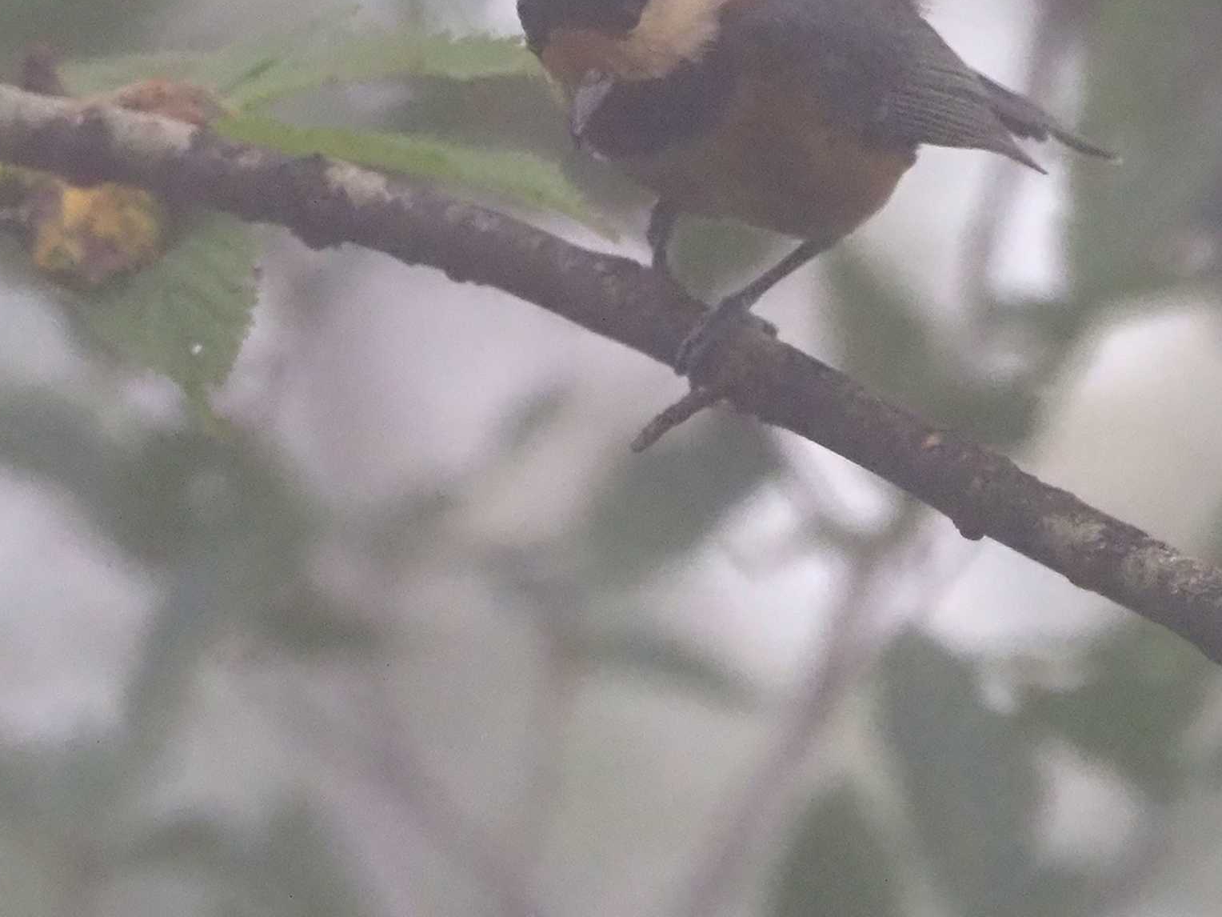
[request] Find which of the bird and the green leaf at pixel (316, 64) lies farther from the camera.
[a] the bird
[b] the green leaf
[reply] a
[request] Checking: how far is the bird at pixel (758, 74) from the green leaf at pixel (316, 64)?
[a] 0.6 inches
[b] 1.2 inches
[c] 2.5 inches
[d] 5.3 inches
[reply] d
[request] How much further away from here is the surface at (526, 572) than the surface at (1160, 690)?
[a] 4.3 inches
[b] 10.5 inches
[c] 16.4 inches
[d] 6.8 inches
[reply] a
